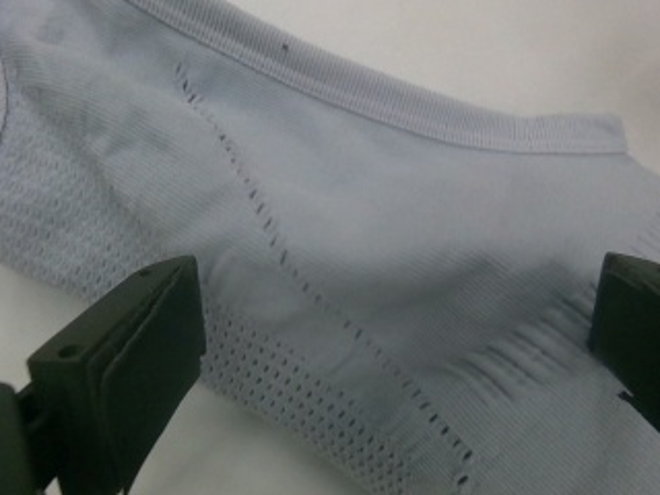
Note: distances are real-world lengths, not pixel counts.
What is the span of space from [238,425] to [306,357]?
5.9 centimetres

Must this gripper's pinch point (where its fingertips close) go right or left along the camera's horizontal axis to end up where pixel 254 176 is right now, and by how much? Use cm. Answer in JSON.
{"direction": "left", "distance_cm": 3.2}

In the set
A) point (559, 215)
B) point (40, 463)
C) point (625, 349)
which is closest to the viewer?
point (40, 463)

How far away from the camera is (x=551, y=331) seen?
0.096 meters

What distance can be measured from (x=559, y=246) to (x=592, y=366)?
28 millimetres

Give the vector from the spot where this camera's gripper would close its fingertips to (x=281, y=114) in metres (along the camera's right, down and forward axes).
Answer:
(-0.029, -0.043, 0.012)

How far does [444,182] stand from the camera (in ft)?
0.320

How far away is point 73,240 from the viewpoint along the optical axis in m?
0.097

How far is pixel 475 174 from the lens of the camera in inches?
3.94

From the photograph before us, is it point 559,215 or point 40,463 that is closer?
point 40,463

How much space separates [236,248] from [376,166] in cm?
3.6

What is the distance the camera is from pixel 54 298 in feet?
0.469

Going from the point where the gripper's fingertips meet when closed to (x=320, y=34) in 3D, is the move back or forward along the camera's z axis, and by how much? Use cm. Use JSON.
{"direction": "forward", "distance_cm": 9.4}

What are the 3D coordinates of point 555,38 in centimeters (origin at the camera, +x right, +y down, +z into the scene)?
(12.4, -11.5, 23.8)

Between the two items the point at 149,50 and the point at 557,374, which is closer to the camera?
the point at 557,374

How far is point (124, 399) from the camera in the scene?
65mm

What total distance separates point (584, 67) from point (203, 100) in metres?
0.212

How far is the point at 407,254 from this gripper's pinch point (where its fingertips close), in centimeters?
2.3

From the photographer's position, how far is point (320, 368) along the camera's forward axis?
0.095 m

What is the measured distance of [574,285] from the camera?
9.5 centimetres

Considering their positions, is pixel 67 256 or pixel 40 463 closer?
pixel 40 463

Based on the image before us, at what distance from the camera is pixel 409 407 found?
9.6 cm

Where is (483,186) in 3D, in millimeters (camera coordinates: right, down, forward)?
(36, -14, 102)

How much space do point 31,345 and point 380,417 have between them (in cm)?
10.8

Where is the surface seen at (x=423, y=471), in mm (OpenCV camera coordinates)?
(21, 51, 100)

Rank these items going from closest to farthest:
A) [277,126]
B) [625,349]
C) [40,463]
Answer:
[40,463] → [625,349] → [277,126]

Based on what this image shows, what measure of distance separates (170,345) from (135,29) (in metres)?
0.094
